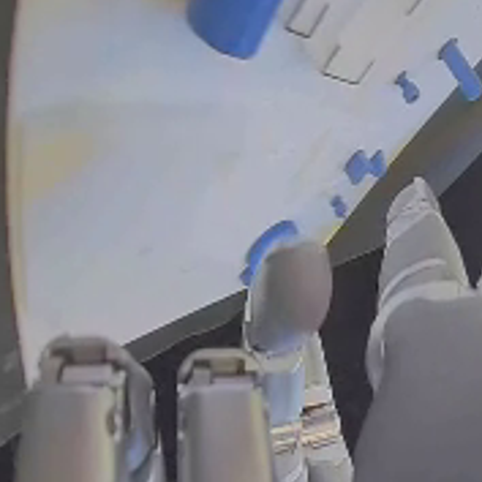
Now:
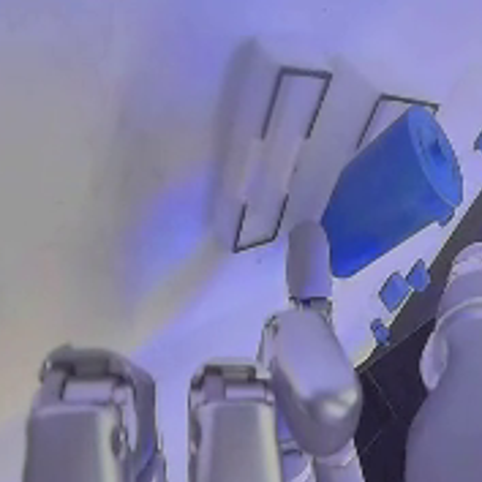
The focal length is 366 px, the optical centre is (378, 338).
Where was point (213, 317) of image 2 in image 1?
[243, 97]
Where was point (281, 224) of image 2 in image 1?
[320, 28]
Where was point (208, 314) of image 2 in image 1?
[242, 91]
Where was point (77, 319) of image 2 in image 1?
[175, 25]
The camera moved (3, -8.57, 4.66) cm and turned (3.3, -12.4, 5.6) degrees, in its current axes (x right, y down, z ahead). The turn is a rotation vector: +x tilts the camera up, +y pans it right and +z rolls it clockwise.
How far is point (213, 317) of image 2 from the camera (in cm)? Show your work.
Match in image 1: (243, 97)
Lens distortion: too large to triangulate
Depth ≈ 15.7 cm
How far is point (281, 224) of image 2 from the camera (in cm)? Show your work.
Match in image 1: (320, 28)
Lens distortion: too large to triangulate
Depth ≈ 13.0 cm
